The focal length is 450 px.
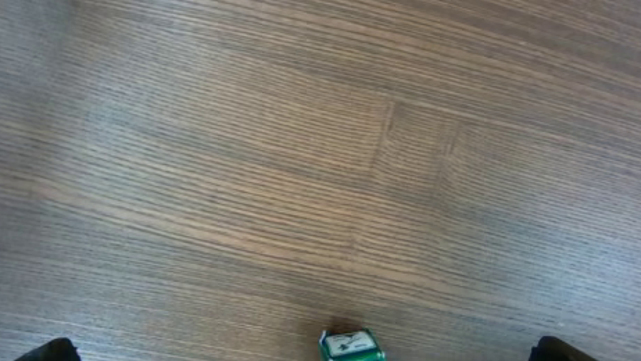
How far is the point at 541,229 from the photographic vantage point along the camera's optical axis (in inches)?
10.10

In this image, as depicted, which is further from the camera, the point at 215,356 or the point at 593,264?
the point at 593,264

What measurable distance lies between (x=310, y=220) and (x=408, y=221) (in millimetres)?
54

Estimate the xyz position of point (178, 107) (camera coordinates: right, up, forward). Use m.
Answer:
(-0.072, 0.036, 0.226)

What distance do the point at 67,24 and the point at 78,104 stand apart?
39 mm

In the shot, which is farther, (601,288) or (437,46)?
(601,288)

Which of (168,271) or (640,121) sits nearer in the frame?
(168,271)

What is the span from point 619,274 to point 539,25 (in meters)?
0.15

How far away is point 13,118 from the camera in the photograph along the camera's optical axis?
0.710 ft

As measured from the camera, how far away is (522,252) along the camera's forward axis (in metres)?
0.26

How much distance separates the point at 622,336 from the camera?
26.8 cm

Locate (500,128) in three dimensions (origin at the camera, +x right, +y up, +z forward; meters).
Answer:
(0.098, 0.028, 0.250)

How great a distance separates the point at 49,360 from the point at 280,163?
163mm

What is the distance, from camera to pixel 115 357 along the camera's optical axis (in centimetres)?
22.9

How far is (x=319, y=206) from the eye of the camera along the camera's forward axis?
0.24m

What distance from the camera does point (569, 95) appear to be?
0.833 ft

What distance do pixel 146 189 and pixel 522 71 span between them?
0.21 metres

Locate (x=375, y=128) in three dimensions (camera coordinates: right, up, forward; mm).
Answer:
(29, 27, 240)

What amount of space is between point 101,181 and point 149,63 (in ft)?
0.21

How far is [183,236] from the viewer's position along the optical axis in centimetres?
23.0

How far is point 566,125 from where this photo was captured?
0.835 feet
